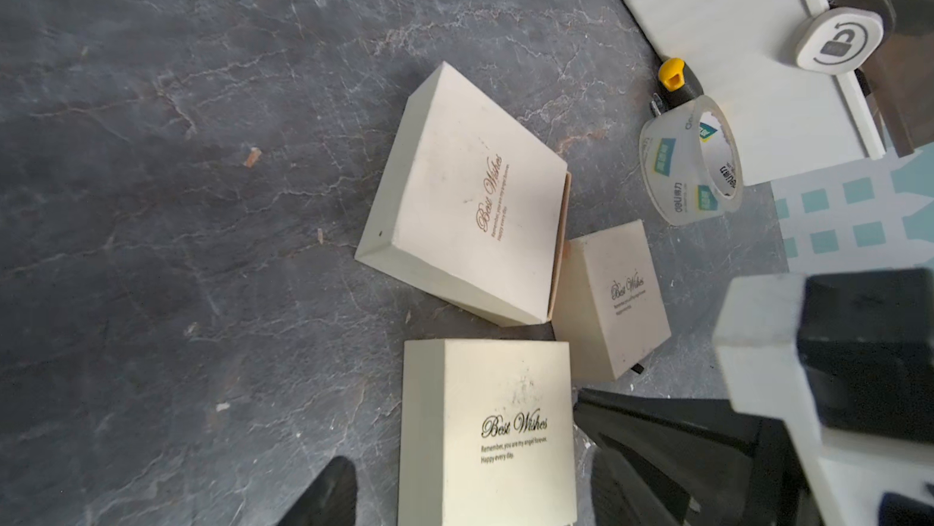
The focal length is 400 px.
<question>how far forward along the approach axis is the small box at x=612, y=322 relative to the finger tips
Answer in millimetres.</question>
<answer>130</answer>
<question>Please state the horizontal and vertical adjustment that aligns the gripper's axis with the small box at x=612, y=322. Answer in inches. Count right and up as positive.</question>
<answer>3.2, -2.0</answer>
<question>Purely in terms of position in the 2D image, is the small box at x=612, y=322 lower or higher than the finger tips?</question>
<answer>higher</answer>
